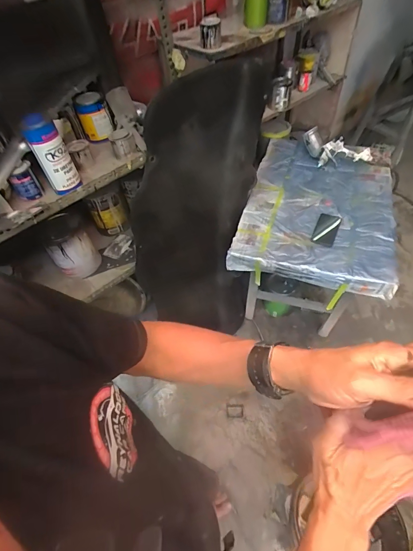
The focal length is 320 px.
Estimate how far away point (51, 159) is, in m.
0.829
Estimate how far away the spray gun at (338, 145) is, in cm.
144.7
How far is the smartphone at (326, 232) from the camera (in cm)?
125.6
